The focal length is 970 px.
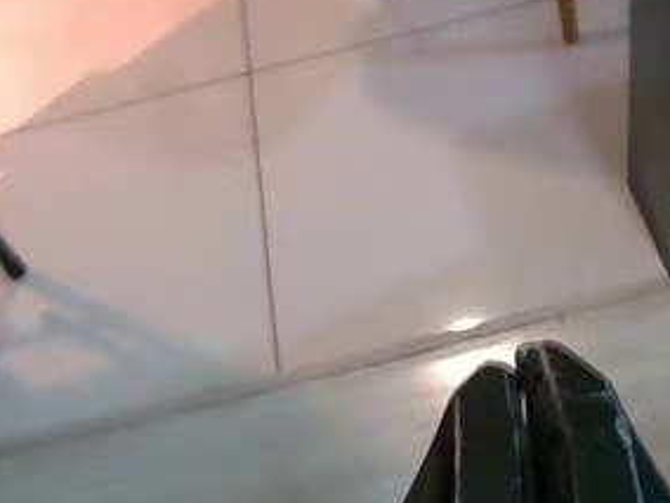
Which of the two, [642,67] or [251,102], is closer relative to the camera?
[642,67]

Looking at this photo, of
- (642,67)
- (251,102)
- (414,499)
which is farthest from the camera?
(251,102)

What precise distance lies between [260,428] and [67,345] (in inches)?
10.68

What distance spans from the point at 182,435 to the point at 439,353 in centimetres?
27.5

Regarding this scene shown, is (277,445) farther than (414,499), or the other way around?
(277,445)

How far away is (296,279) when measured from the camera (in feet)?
3.652

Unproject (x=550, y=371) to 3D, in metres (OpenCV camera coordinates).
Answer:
(0.021, 0.012, 0.095)

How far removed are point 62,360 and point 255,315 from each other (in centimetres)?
22.2

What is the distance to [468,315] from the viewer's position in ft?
3.347

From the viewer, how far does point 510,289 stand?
1.026 m

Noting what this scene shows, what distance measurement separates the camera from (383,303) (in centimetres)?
106.1

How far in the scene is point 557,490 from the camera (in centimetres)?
8.0

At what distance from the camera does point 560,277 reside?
101.7 cm

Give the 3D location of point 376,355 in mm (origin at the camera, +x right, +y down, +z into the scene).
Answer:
(44, 108, 1023)

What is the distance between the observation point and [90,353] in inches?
44.14

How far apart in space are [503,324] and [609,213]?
0.181 m

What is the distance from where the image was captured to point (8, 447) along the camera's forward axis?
3.496 feet

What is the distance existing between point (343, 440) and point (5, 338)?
436mm

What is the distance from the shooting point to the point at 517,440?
8.6cm

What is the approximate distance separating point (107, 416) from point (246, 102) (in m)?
0.468

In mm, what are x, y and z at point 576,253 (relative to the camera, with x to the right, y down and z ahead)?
(261, 2, 1028)

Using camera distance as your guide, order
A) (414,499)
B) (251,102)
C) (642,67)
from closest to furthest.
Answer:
1. (414,499)
2. (642,67)
3. (251,102)
